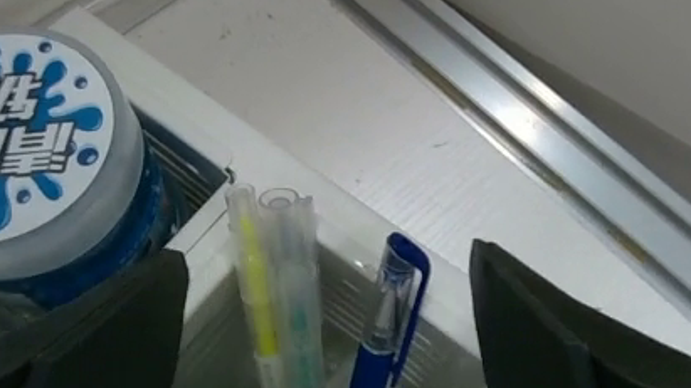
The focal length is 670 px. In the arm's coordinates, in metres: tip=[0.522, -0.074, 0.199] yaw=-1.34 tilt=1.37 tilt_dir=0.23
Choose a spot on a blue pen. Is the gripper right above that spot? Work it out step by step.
Blue pen: at (390, 330)
Going straight down, the gripper lands at: (333, 313)
Offset right in the image: about 0.014 m
Offset up in the image: about -0.009 m
Image right, in the arm's axes = (cos(yaw), sin(yaw)) = (cos(-1.34), sin(-1.34)) = (0.229, -0.973)
Image up, in the arm's axes = (-sin(yaw), cos(yaw)) = (0.973, 0.229)
Move = offset right * image right + offset up * image up = 0.014 * (0.229, -0.973) + (-0.009) * (0.973, 0.229) = (-0.006, -0.016) m
Goal = tip + move = (0.522, -0.074) + (-0.006, -0.016) = (0.516, -0.090) m
Distance to move = sqrt((-0.006)^2 + (-0.016)^2) = 0.017 m
Lined up (within 0.02 m)? 0.017 < 0.02, so yes
